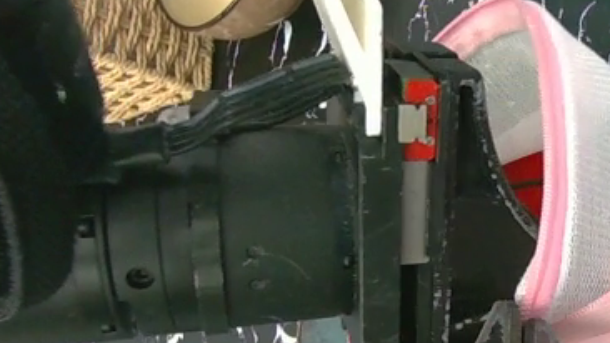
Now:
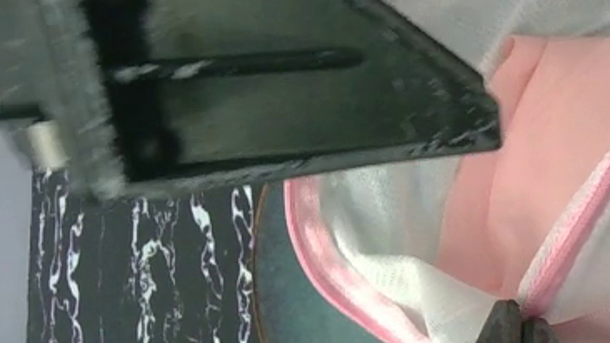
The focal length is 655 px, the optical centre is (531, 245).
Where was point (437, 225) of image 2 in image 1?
out of view
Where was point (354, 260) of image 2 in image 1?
out of view
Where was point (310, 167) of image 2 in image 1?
moved
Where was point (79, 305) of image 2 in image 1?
out of view
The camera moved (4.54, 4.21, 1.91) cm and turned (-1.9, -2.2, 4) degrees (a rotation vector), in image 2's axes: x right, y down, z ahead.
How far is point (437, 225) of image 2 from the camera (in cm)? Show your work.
Same point in image 1: out of view, so can't triangulate
Depth ≈ 25.1 cm
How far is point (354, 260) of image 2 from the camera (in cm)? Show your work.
Same point in image 1: out of view, so can't triangulate
Depth ≈ 22.1 cm
